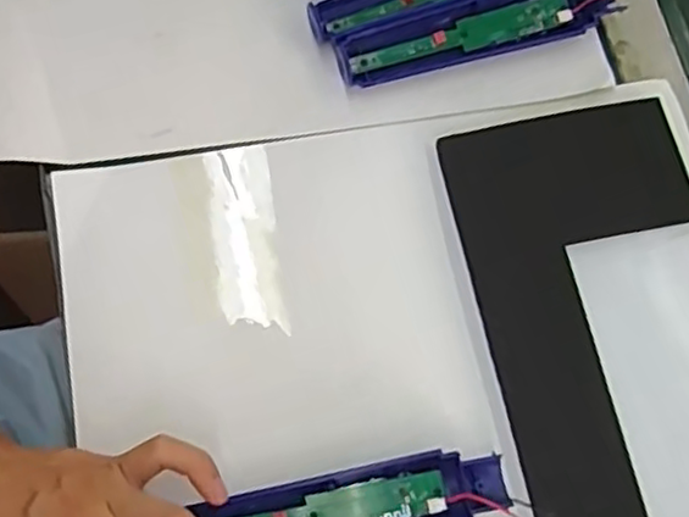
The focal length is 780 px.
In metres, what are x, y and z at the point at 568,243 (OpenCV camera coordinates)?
(0.125, -0.009, 0.444)

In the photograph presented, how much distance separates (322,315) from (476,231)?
100 millimetres

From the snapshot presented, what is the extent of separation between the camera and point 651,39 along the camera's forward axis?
0.489 m

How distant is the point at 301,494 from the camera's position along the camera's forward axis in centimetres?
38.9

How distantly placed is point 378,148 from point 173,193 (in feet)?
0.398

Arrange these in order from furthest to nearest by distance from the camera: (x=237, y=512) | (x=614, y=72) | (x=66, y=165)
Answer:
1. (x=614, y=72)
2. (x=66, y=165)
3. (x=237, y=512)

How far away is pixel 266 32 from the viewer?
18.14 inches

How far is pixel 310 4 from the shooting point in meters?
0.455

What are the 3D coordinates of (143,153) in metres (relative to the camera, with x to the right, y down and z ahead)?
(-0.116, -0.061, 0.438)

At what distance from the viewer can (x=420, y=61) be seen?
0.461 meters

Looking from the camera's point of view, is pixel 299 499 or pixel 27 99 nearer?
pixel 299 499

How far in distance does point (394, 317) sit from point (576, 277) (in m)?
0.103

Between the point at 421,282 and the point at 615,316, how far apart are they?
0.106 m

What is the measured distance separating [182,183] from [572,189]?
22.3 cm

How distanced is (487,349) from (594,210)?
10.0 centimetres

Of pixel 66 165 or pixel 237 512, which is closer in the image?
pixel 237 512

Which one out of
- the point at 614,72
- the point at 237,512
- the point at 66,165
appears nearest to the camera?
the point at 237,512

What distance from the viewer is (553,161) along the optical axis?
1.484 ft

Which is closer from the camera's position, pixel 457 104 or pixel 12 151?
pixel 12 151

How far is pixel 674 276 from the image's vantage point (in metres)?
0.441

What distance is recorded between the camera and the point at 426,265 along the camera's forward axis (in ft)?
1.469

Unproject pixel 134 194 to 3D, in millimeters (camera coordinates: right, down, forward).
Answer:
(-120, -37, 436)

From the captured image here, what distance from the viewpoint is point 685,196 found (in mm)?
452
